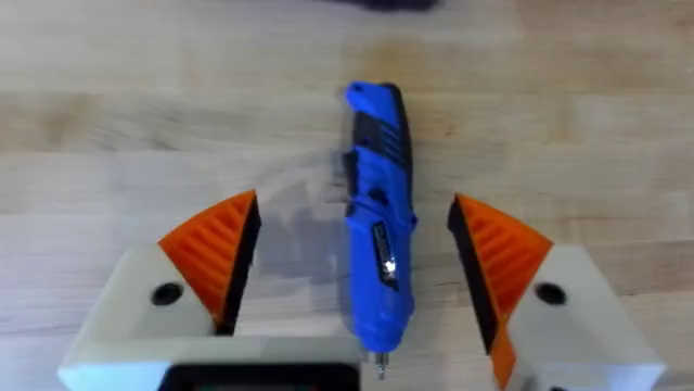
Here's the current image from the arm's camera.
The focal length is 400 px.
Could you check if the spot at pixel (x=471, y=28) is closer to the camera than 44 centimeters? (Y/N)
=> Y.
What's the distance to the spot at pixel (x=516, y=33) from the camera position, in centimeters? Use a full sentence.
=> The spot at pixel (x=516, y=33) has a depth from the camera of 35.6 centimeters.
Distance of the spot at pixel (x=176, y=82) from the lens, in centimeters? Use a full sentence.
=> The z-distance from the camera to the spot at pixel (x=176, y=82) is 31.4 centimeters.
Report the depth value at the spot at pixel (x=473, y=354). [centimeters] Use a full sentence.
=> The spot at pixel (x=473, y=354) sits 33.7 centimeters from the camera.
Let me know the depth of the spot at pixel (x=664, y=85). [centimeters] Use a full sentence.
=> The distance between the lens and the spot at pixel (x=664, y=85) is 37.3 centimeters.
Estimate the real-world distance between the spot at pixel (x=471, y=28) and the spot at pixel (x=516, y=33). [centimeters] Use a full sentence.
=> Measured point to point, the spot at pixel (x=471, y=28) and the spot at pixel (x=516, y=33) are 4.3 centimeters apart.
So how far is the spot at pixel (x=176, y=82) from the spot at pixel (x=140, y=57), in centimeters? Use a full sentence.
=> From the spot at pixel (x=176, y=82) to the spot at pixel (x=140, y=57) it is 3.3 centimeters.
